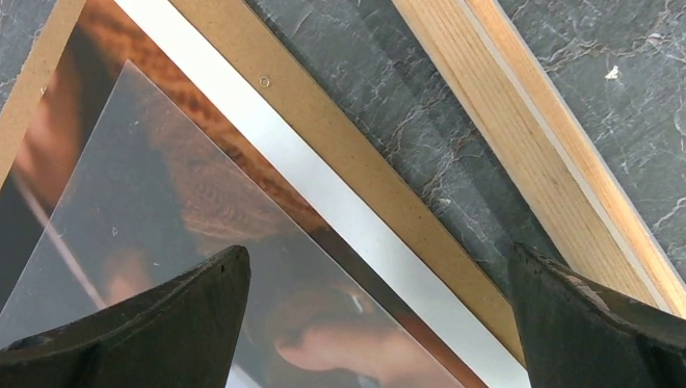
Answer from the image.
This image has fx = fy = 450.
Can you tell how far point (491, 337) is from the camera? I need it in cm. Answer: about 15.5 centimetres
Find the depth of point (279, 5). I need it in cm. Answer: about 16.0 centimetres
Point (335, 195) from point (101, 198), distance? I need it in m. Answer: about 0.118 metres
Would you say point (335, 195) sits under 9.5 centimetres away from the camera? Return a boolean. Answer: false
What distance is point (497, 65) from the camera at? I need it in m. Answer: about 0.129 metres
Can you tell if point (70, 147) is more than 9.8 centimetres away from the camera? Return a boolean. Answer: true
